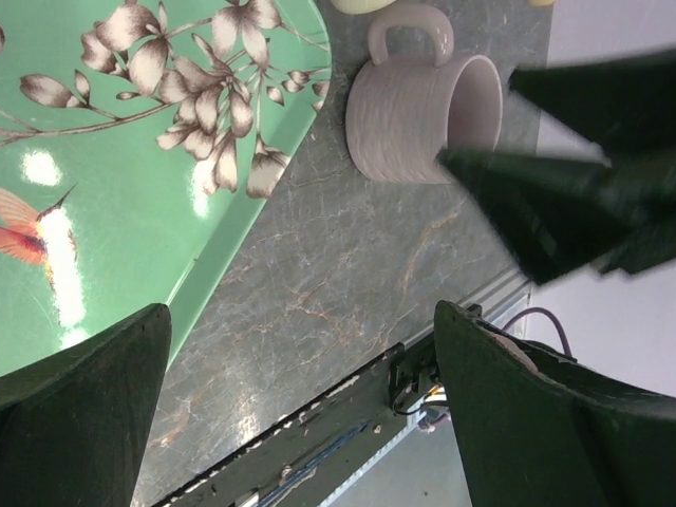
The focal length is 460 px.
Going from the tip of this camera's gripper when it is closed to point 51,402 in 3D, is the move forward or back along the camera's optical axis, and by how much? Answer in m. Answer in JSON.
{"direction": "back", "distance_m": 0.074}

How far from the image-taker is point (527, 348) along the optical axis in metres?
0.105

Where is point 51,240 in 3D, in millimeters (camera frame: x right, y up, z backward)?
(-139, 6, -211)

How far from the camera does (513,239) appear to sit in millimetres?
217

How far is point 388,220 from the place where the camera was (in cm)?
43.2

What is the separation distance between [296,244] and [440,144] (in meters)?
0.126

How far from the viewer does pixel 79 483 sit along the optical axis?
0.278 feet

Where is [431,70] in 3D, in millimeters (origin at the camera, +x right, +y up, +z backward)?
(65, 129, -325)

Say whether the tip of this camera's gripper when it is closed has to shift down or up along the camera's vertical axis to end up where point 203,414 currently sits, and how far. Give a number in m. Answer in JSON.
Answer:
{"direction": "down", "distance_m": 0.093}

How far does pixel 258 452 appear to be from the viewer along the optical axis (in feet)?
1.186

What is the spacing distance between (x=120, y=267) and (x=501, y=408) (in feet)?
0.688

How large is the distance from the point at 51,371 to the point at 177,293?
0.625 feet

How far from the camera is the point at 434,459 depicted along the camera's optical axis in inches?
24.91

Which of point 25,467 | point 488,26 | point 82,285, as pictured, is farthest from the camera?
point 488,26

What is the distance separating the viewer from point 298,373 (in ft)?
1.249

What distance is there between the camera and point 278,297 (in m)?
0.343

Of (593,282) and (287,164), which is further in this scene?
(593,282)

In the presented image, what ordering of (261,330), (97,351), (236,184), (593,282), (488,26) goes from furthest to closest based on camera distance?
(593,282)
(488,26)
(261,330)
(236,184)
(97,351)

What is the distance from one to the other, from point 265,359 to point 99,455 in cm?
25.8

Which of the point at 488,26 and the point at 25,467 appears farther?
the point at 488,26

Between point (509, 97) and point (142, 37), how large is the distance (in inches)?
18.74

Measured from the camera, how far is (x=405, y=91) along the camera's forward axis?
33.0 centimetres

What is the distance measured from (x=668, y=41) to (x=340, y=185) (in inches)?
19.58

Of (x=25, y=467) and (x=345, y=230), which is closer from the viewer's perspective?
(x=25, y=467)

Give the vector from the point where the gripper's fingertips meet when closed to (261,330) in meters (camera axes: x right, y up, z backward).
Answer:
(-0.045, -0.038, -0.189)

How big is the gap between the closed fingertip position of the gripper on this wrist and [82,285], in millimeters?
143

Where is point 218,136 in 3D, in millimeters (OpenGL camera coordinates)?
(-73, 70, -271)
